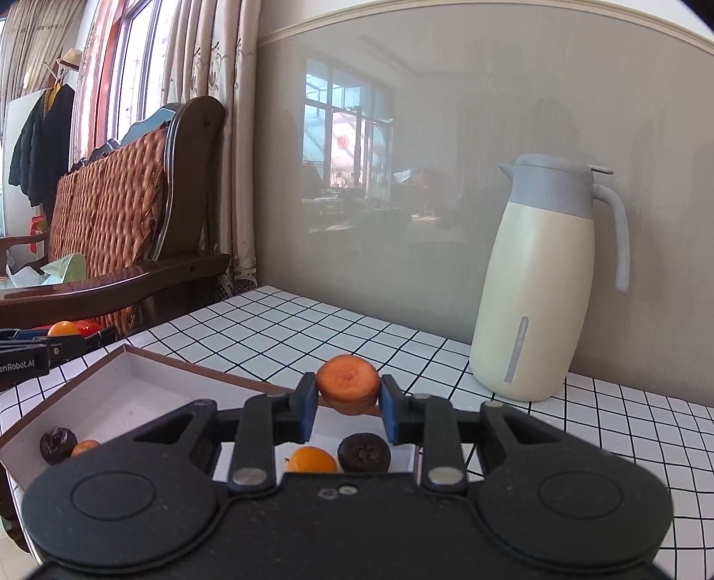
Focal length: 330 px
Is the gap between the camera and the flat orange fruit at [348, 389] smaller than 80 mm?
Nope
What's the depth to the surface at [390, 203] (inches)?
20.5 in
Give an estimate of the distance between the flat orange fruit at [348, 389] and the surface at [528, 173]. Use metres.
0.300 m
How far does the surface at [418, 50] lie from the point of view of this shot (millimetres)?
409 mm
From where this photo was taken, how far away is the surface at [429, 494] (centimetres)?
5.3 cm
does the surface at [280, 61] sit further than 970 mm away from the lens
Nope
